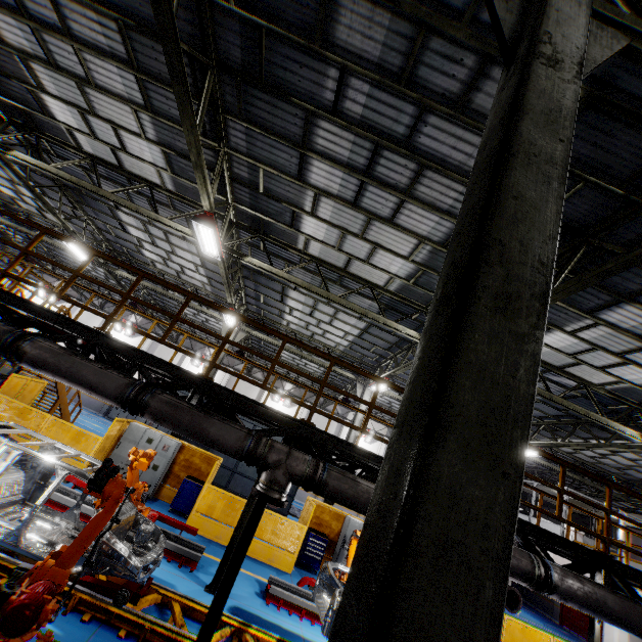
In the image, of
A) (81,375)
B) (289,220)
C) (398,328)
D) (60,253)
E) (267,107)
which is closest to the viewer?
(81,375)

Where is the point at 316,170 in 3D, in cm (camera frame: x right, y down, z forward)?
(-10, -336, 729)

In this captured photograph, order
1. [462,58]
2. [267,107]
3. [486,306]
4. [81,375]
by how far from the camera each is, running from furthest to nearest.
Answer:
[267,107], [81,375], [462,58], [486,306]

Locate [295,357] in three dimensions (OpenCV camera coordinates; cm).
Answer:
(-173, 250, 2256)

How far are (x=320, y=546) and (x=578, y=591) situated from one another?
967cm

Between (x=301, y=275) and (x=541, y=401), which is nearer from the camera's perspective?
(x=301, y=275)

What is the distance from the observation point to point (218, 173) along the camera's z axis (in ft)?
25.9

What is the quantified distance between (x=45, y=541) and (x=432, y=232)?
33.1 feet

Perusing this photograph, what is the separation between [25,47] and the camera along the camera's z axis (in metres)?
7.48

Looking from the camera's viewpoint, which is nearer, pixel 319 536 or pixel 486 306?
pixel 486 306

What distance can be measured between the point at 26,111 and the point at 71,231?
18.1ft

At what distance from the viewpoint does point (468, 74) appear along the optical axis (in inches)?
183

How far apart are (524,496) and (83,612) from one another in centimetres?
3750

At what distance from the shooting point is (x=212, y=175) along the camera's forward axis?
874 cm

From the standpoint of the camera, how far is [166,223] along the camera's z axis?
32.5 ft

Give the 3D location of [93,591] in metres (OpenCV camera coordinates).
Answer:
(-4.01, 4.77, 5.79)

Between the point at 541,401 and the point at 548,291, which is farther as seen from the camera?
the point at 541,401

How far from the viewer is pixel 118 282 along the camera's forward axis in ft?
61.7

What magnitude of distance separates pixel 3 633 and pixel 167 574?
16.7 feet

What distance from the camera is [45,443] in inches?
276

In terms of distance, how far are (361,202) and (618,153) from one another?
4466 mm

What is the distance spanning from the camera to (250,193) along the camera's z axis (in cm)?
890

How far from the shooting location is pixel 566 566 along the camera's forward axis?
5802 millimetres
